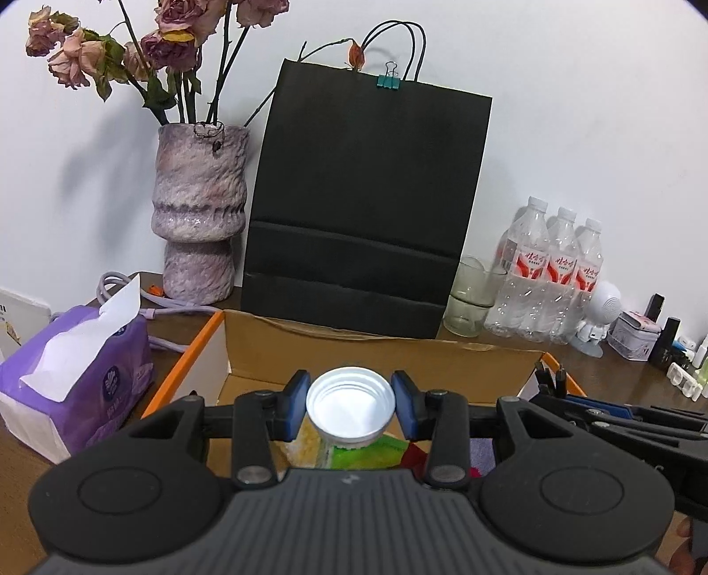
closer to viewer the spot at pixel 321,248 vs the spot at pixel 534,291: the spot at pixel 321,248
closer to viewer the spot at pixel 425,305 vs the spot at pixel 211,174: the spot at pixel 211,174
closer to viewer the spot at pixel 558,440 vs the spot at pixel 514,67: the spot at pixel 558,440
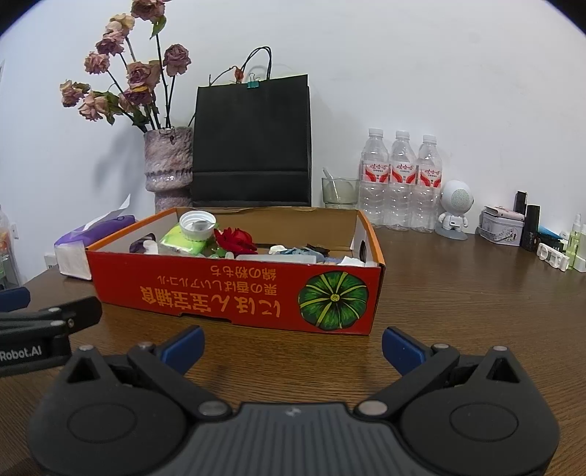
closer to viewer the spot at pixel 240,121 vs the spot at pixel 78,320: the spot at pixel 78,320
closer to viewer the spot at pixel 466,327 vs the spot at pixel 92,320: the spot at pixel 92,320
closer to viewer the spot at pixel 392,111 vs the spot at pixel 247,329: the spot at pixel 247,329
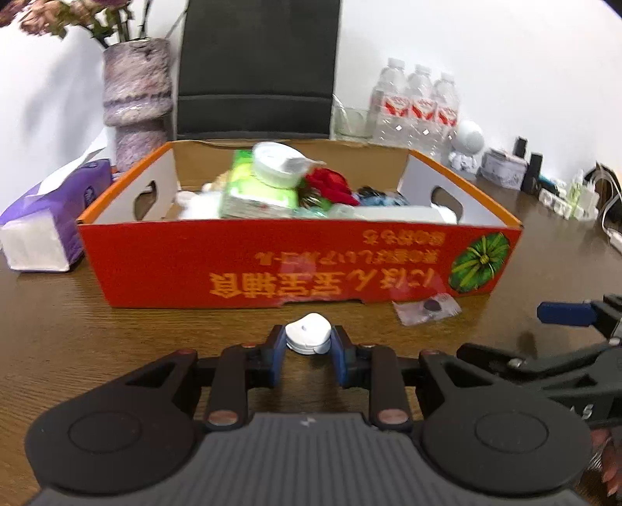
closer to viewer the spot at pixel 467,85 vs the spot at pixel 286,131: the spot at pixel 286,131
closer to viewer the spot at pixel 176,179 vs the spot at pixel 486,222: the spot at pixel 486,222
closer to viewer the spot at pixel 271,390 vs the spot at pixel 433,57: the spot at pixel 271,390
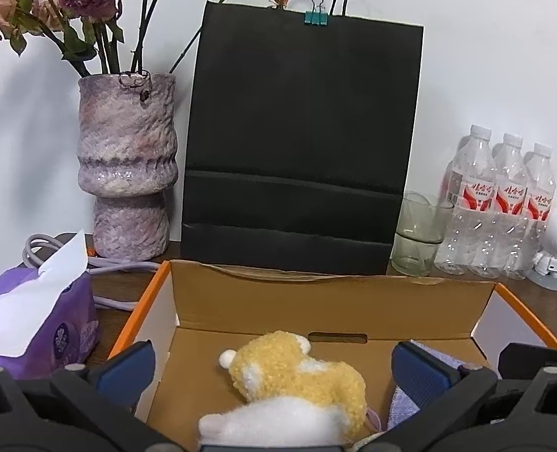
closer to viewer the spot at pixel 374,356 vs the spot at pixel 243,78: the spot at pixel 374,356
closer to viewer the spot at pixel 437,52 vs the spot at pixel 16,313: the spot at pixel 16,313
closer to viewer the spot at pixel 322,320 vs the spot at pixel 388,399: the spot at pixel 388,399
